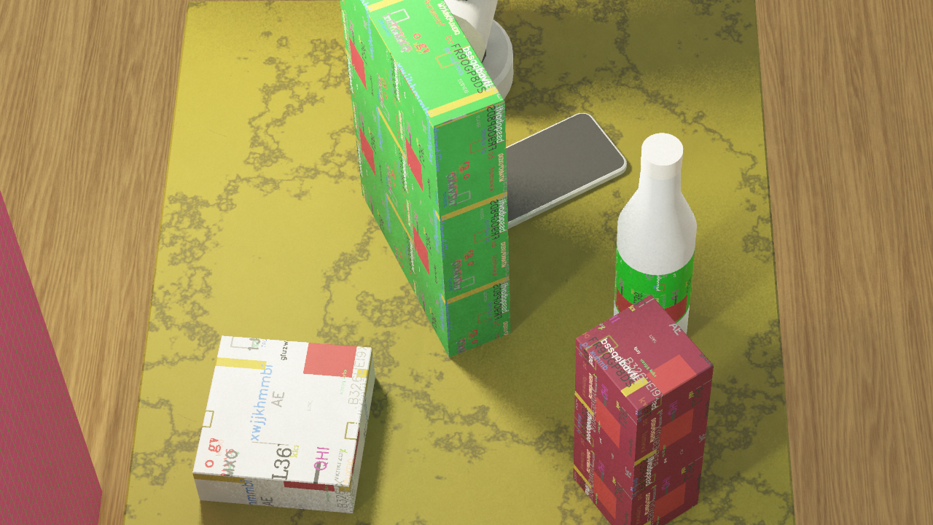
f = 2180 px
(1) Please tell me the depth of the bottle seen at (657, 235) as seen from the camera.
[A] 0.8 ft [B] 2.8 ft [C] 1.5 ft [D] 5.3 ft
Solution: [D] 5.3 ft
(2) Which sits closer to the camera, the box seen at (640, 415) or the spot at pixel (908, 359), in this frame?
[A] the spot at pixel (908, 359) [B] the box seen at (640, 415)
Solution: [B] the box seen at (640, 415)
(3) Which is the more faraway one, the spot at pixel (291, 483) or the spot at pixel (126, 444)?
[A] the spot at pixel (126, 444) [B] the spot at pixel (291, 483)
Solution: [A] the spot at pixel (126, 444)
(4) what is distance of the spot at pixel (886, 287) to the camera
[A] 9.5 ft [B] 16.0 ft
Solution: [A] 9.5 ft
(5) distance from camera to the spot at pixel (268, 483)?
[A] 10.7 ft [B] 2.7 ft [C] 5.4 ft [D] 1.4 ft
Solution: [C] 5.4 ft
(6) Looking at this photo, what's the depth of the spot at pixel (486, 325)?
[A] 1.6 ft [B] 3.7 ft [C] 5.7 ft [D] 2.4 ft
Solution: [C] 5.7 ft
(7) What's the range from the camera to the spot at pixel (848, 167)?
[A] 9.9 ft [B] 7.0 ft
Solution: [A] 9.9 ft
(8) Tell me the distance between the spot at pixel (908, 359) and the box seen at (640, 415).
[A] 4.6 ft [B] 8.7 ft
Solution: [A] 4.6 ft
